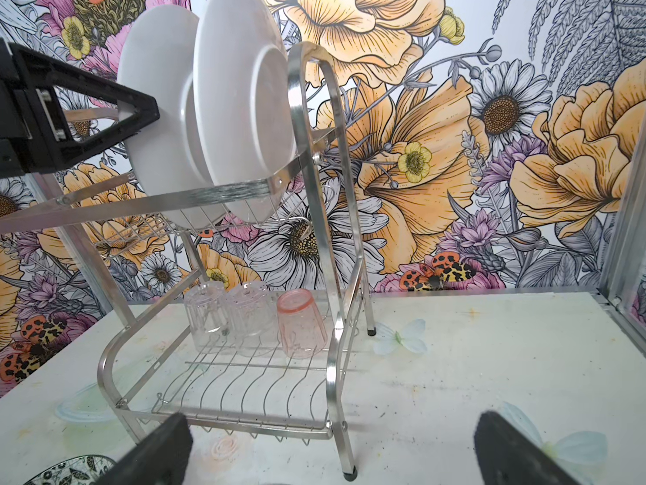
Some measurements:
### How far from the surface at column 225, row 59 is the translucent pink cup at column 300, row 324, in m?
0.307 meters.

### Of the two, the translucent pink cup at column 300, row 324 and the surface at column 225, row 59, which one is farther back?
The translucent pink cup at column 300, row 324.

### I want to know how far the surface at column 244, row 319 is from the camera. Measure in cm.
44.6 centimeters.

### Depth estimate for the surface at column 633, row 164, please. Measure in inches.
17.8 inches.

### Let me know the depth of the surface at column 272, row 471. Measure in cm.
35.3 centimeters.

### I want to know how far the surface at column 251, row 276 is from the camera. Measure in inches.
29.1 inches.

